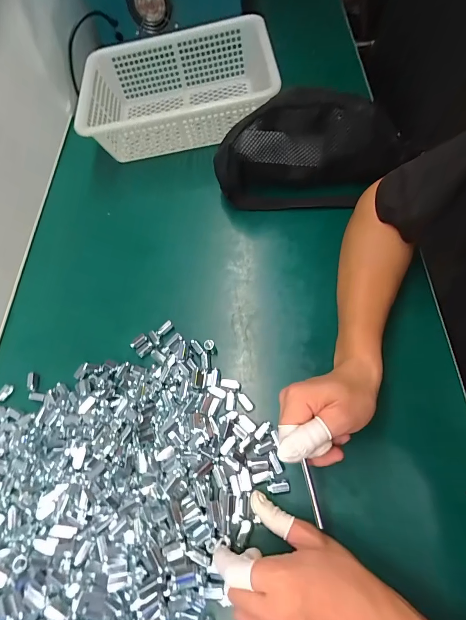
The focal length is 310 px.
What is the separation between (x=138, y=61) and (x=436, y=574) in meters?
0.822

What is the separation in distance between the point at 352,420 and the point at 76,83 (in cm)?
72.6

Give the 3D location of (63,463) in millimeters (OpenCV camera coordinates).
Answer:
(-173, 158, 318)

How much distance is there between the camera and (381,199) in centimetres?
33.5

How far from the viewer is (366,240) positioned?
13.34 inches

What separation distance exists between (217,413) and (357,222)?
0.268 meters

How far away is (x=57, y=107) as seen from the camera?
1.818ft

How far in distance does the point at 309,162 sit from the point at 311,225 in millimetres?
84

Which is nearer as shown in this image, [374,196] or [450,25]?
[374,196]

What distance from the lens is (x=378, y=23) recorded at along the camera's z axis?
82.4 centimetres

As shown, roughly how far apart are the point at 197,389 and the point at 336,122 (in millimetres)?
370

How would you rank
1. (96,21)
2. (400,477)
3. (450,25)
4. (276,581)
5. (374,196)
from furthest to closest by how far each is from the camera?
(96,21), (450,25), (374,196), (400,477), (276,581)

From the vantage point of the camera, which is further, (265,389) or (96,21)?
(96,21)

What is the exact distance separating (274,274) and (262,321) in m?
0.072

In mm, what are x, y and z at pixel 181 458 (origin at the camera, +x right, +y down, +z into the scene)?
(-53, 154, 322)

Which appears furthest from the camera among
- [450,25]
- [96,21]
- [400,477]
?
[96,21]

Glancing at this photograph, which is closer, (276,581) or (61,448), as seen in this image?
(276,581)

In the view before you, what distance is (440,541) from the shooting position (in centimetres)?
28.3

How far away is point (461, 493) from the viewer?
29.7cm

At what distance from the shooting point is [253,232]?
17.88 inches

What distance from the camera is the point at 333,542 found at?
26.5 centimetres

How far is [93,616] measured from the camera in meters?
0.275

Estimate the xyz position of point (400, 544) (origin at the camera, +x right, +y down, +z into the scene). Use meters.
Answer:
(0.153, 0.214, 0.284)
